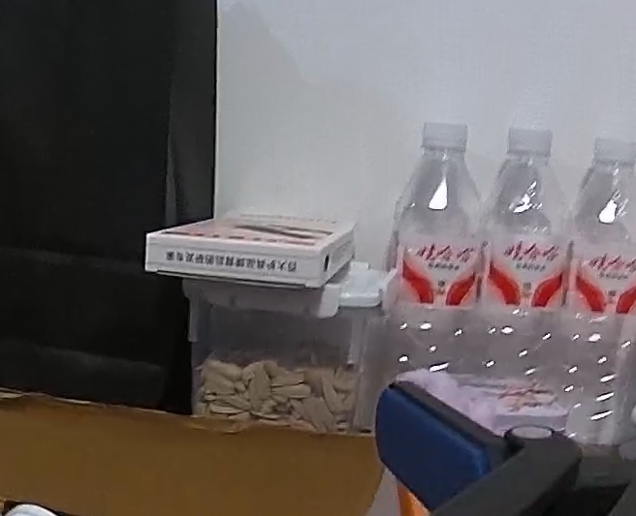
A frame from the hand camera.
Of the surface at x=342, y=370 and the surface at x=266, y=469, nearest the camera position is the surface at x=266, y=469.
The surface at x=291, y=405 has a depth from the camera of 0.410m.
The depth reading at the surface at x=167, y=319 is 0.430m.
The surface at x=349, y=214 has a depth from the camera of 0.529m.
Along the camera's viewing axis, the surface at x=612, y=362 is 0.480m out.
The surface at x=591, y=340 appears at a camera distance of 0.473m.
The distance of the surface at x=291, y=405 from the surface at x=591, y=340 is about 0.217m.
